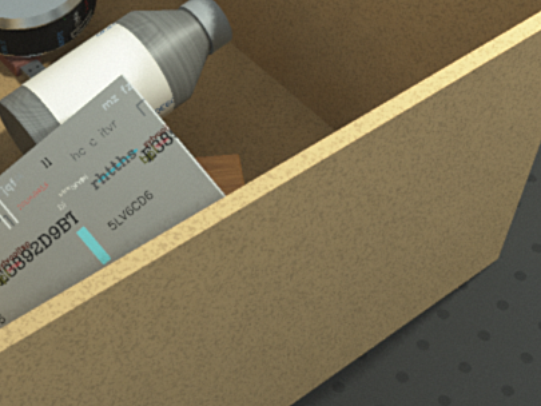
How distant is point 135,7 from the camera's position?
0.68 m

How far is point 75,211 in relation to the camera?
1.431ft

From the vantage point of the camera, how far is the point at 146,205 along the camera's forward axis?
44.0 centimetres

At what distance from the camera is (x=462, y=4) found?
1.597 ft

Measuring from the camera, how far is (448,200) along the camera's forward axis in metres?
0.47
